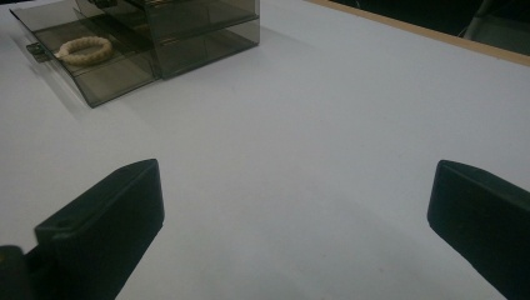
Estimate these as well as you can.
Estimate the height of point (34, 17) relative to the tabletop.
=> 1.6 cm.
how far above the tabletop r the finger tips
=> 6.0 cm.
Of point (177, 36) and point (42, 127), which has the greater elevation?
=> Point (177, 36).
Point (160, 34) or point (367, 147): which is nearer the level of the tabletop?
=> Point (367, 147).
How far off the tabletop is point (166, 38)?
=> 4.0 cm.
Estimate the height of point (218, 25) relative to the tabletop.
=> 3.7 cm.
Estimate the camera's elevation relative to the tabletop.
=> 14.2 cm.
